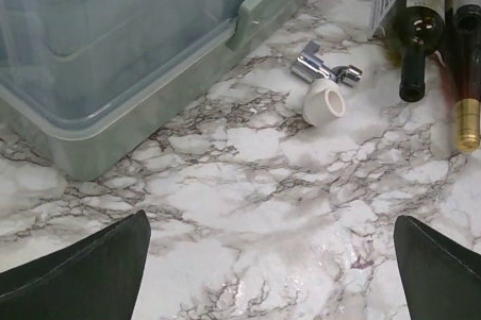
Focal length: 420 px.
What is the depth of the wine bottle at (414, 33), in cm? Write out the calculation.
Real size ≈ 6.8 cm
Endpoints: (388, 25), (440, 41)
Size in pixels = √((440 - 388)² + (41 - 25)²) = 54 px
Distance from the camera = focal length × real size / size in pixels = 420 × 6.8 / 54 = 52.9 cm
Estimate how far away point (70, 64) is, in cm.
22.7
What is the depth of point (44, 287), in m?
0.086
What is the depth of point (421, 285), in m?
0.120
